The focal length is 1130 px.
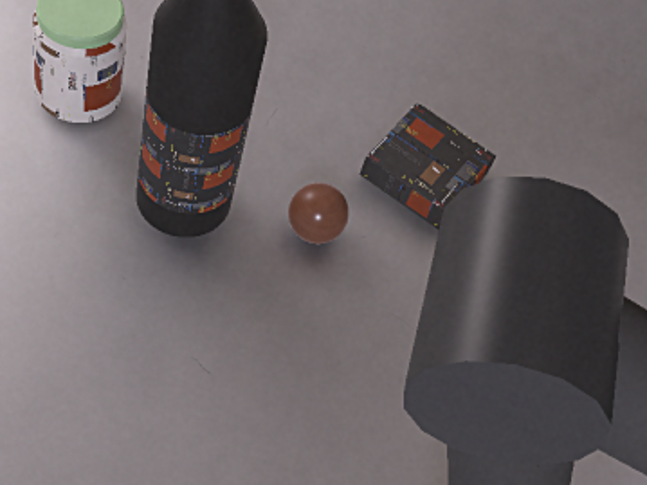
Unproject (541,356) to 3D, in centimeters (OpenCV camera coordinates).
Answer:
(8.2, 4.3, 42.4)

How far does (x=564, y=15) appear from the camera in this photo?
1298mm

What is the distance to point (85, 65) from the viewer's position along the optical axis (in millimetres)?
1012

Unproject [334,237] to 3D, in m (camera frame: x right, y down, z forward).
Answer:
(0.010, -0.005, 1.039)

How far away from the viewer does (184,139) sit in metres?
0.920

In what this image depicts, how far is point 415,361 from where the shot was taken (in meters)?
0.454

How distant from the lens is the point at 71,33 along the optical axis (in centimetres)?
98.8

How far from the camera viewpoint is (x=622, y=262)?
47.8cm

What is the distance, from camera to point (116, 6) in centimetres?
101.4

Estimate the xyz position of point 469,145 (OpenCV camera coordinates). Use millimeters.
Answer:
(146, -98, 1125)

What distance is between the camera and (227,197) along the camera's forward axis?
1023mm

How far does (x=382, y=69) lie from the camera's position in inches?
47.18

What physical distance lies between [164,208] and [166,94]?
0.150 m
